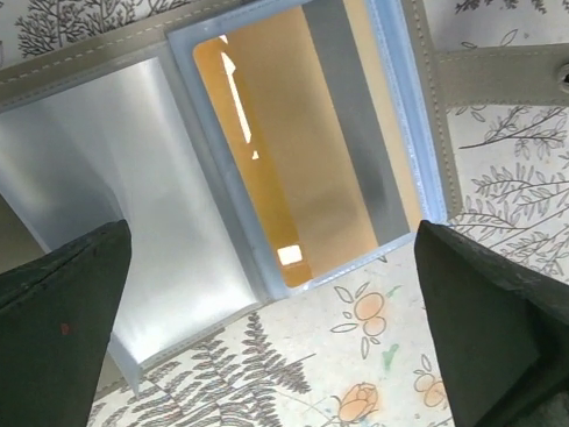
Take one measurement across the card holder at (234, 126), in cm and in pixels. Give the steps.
Real size ≈ 10.0 cm
Edge pixels: (200, 1), (342, 272)
Size in the image = √((342 − 200)² + (272 − 1)²) = 306 px
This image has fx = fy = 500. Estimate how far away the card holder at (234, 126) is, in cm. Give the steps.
Distance = focal length × real size ÷ size in the image = 500 × 10.0 ÷ 306 = 16.3 cm
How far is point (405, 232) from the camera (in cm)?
17.7
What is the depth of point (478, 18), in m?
0.18
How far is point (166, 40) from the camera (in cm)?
14.9
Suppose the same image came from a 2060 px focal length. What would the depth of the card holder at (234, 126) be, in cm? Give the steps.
Distance = focal length × real size ÷ size in the image = 2060 × 10.0 ÷ 306 = 67.3 cm
